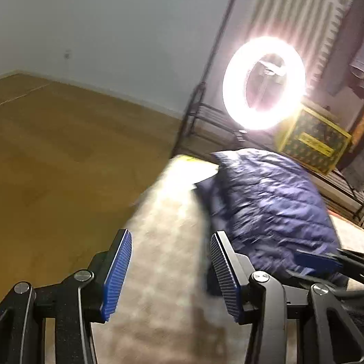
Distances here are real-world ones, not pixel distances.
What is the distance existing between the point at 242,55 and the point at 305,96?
658 millimetres

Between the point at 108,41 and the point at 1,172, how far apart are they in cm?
124.8

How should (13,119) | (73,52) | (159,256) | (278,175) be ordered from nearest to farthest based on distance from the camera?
(159,256), (278,175), (13,119), (73,52)

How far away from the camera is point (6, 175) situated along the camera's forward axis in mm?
677

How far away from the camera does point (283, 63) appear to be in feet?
1.53

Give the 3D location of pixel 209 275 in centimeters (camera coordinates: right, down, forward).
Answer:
(4.4, 14.5, 30.6)

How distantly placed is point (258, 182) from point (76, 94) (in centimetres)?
150.8

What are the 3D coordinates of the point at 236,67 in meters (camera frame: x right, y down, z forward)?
(0.119, -0.245, 0.398)

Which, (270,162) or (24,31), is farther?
(24,31)

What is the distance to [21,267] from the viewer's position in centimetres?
47.4

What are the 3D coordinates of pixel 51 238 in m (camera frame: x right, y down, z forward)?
(-0.421, 0.185, 0.582)

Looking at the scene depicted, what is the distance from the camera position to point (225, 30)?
0.77m

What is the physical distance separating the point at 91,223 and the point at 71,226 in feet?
0.23

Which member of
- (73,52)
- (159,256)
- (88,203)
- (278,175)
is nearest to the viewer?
(159,256)

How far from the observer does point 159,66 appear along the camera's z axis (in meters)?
1.32

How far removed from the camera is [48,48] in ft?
4.67

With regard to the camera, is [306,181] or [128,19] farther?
[128,19]

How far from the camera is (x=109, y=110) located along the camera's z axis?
4.256 feet

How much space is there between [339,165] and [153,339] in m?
1.16

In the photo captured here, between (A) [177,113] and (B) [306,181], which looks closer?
(B) [306,181]

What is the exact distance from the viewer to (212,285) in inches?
11.53

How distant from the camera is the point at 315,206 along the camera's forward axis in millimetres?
395

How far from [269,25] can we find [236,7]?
164 millimetres
